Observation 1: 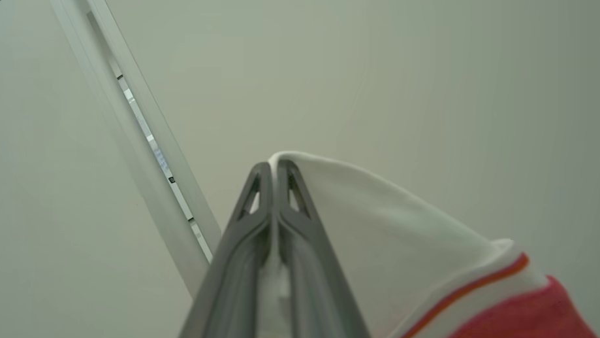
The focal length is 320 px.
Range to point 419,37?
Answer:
40.7 cm
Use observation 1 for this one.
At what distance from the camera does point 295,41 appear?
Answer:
42.5 cm
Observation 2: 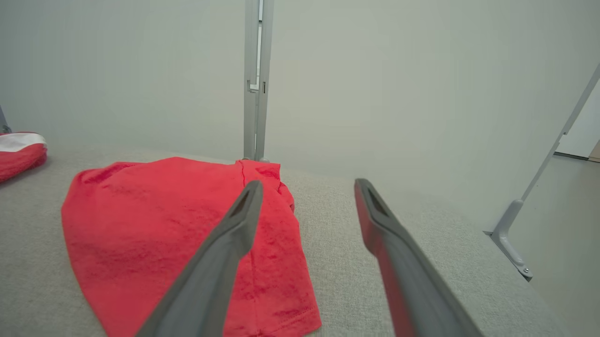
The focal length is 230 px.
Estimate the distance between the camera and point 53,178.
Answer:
35.0 cm
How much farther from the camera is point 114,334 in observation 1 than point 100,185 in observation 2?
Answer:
19.3 cm
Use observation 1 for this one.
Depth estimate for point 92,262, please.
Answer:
45.1 cm
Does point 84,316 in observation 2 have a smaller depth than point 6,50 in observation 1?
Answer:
Yes
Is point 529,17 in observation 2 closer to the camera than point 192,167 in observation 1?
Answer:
No
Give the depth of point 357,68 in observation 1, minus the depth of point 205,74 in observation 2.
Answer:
-29.7 cm
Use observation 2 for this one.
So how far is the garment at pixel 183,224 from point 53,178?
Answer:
30.0 cm
